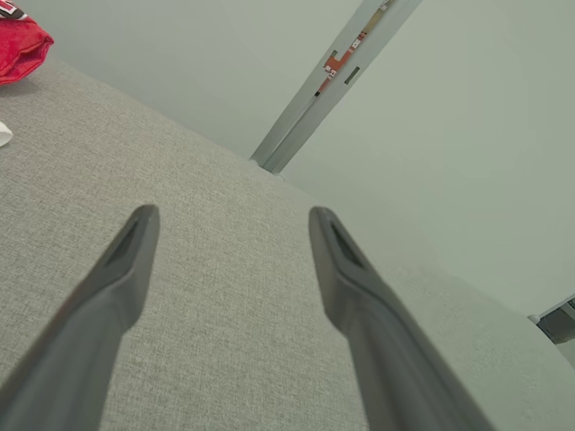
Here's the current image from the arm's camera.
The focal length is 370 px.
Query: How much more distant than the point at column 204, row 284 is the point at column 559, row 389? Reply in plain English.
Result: The point at column 559, row 389 is farther by 28.3 centimetres.
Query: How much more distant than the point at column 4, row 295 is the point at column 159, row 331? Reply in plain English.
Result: The point at column 159, row 331 is farther by 4.5 centimetres.
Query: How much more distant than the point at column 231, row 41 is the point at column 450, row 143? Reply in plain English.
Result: The point at column 450, row 143 is farther by 18.6 centimetres.
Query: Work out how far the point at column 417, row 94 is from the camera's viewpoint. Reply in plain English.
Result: Roughly 73.0 centimetres from the viewpoint.
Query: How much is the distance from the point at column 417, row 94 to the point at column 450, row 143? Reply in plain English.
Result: 14.1 centimetres or so.
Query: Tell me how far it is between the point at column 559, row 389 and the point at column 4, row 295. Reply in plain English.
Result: 64.6 centimetres or so.
